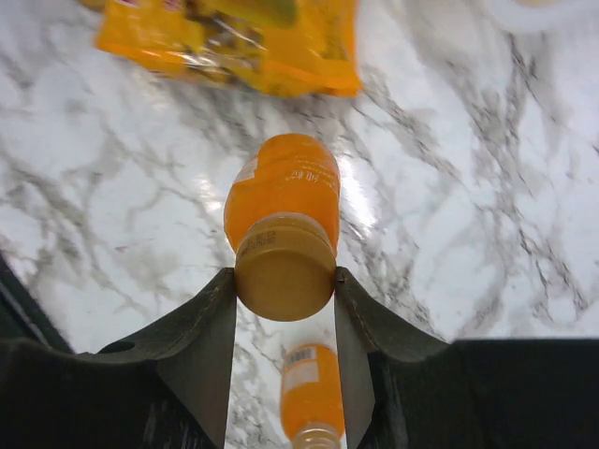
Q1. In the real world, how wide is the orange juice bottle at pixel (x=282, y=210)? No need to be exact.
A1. around 0.06m

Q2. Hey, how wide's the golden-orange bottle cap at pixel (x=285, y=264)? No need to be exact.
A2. around 0.04m

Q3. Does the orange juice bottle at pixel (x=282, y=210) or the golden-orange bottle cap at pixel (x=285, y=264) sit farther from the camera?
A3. the orange juice bottle

